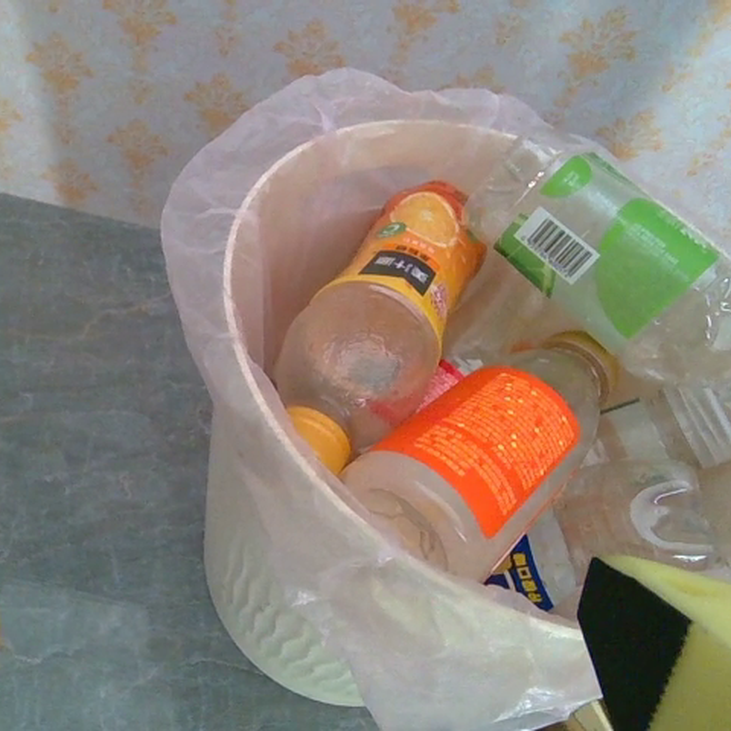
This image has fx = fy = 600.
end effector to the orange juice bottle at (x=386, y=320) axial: 16 cm
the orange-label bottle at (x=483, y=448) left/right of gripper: right
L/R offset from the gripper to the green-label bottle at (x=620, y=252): right 14 cm
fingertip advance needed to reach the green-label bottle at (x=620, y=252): 18 cm
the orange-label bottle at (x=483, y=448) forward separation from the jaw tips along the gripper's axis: 10 cm
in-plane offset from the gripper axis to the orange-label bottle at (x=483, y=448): right 7 cm and down 4 cm
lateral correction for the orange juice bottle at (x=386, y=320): right
